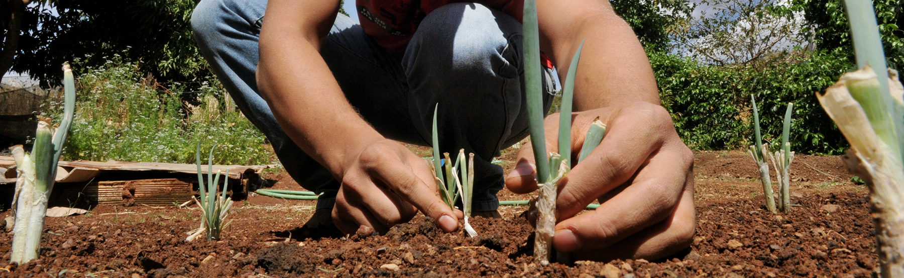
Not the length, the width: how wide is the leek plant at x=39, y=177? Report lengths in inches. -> ~1.0 in
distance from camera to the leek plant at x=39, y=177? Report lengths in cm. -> ~43.7 cm
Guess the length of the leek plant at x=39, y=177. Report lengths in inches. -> ~5.5 in
